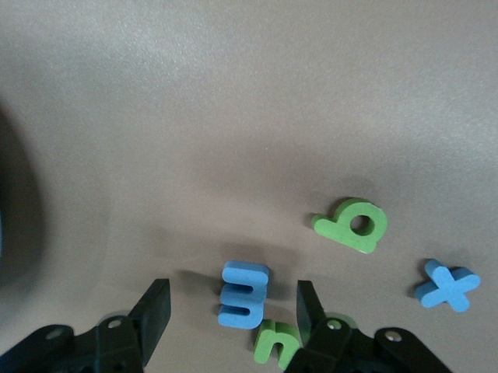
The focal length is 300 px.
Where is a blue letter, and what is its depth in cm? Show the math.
Pixel: (245, 294)
Edges: (221, 292), (266, 298)
Apparent size = sqrt((266 - 221)^2 + (298 - 292)^2) = 45 px
Physical size: about 2.4 cm
Distance from the camera = focal length * physical size / apparent size = 300 * 2.4 / 45 = 16.0 cm
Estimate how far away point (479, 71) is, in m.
0.131
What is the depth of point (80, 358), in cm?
10.2
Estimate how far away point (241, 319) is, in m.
0.163
